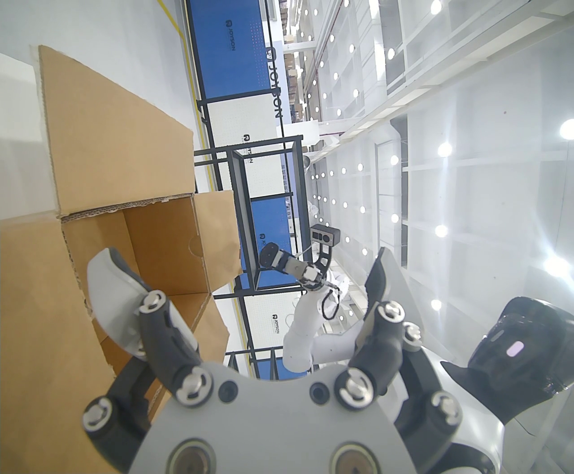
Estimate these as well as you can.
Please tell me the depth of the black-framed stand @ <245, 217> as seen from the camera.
1.215m

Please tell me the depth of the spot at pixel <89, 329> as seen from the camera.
0.163m

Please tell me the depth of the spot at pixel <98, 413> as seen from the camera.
0.064m

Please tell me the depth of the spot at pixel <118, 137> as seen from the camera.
0.203m

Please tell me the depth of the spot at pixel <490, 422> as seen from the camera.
0.348m

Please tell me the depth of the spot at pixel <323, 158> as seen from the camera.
7.490m

